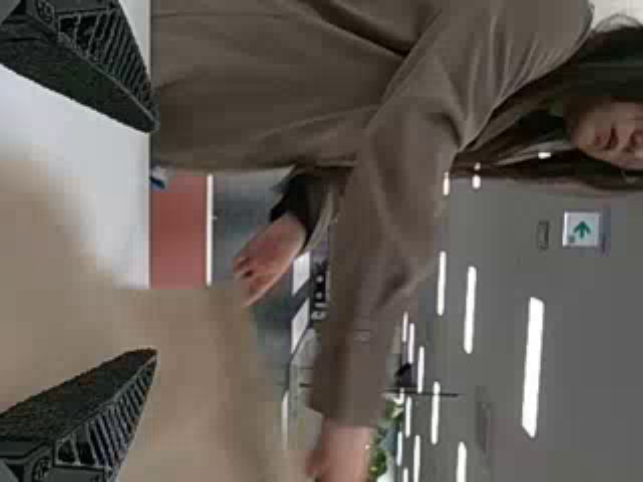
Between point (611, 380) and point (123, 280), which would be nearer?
point (123, 280)

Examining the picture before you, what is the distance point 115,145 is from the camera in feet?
1.610

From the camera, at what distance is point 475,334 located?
614.3 centimetres

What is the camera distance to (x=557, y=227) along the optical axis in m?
3.632

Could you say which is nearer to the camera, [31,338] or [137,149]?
[31,338]

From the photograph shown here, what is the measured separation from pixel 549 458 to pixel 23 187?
169.87 inches

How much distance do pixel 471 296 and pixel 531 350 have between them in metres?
2.541

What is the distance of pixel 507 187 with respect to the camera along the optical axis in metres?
5.005

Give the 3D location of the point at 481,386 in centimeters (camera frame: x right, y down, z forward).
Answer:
(212.2, 193.5, 572.2)

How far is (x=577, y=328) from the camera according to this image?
126.85 inches

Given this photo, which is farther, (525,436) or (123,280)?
(525,436)

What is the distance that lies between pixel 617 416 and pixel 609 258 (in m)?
0.996

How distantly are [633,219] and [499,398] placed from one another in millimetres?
3095

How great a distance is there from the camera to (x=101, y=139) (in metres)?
0.466

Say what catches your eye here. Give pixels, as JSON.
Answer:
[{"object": "towel", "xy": [195, 392]}]

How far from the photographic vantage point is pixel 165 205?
8.188ft

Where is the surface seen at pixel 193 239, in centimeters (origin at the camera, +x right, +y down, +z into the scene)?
(-85.1, -0.7, 292.5)

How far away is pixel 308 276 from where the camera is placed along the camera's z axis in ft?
28.377
